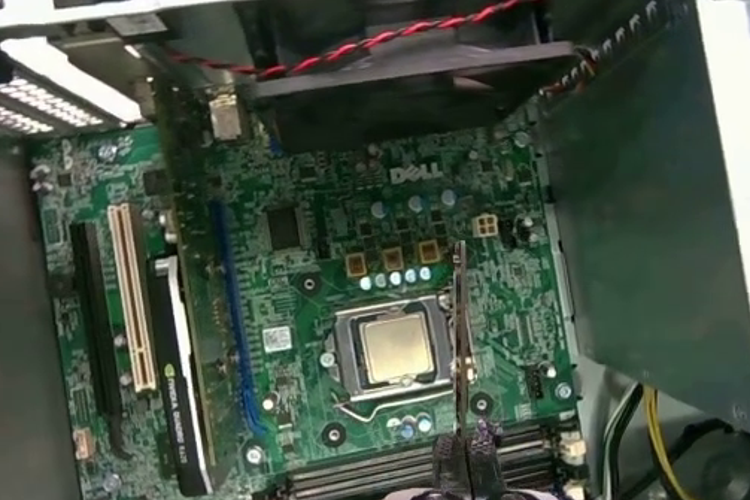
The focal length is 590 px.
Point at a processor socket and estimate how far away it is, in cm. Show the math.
Position in the image: (391, 347)
Opposite edges: (383, 303), (398, 393)
Span in pixels = sqrt((398 - 383)^2 + (393 - 303)^2) = 91 px
Real span: about 4.5 cm
Distance = focal length * real span / span in pixels = 590 * 4.5 / 91 = 29.2 cm
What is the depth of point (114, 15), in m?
0.138
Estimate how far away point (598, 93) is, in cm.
24.2
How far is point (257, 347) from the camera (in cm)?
28.7
